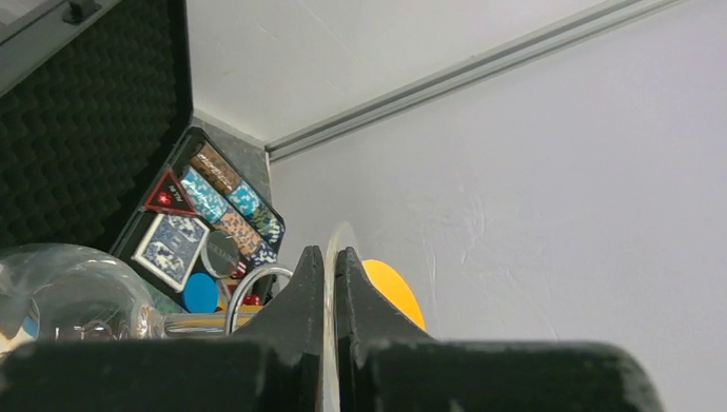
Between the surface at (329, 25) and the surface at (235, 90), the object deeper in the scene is the surface at (235, 90).
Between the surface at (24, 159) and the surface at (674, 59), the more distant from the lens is the surface at (674, 59).
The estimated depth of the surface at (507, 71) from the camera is 67.6 cm.
